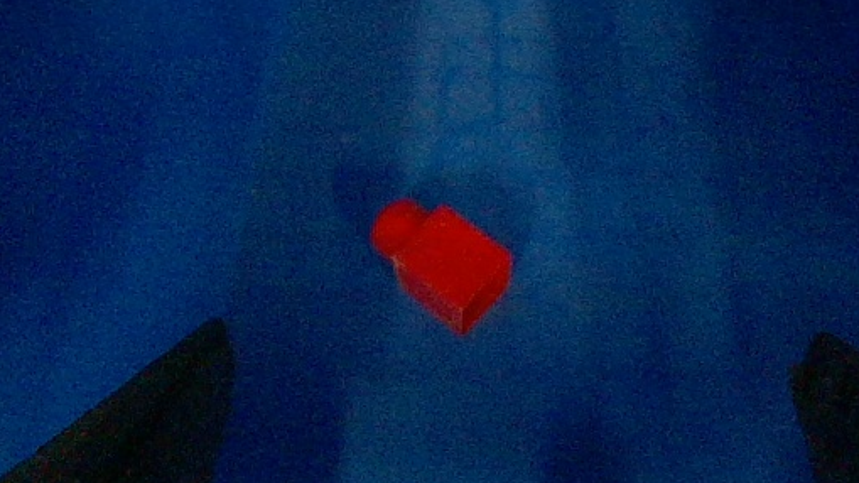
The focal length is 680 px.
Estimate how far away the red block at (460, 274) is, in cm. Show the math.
Real size ≈ 4.6 cm
Edges: (410, 236), (497, 303)
Size in the image = √((497 - 410)² + (303 - 236)²) = 110 px
Distance = focal length · real size / size in the image = 680 · 4.6 / 110 = 28.4 cm
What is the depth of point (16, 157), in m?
0.167
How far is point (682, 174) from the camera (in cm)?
32.9
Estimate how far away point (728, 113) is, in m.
0.347
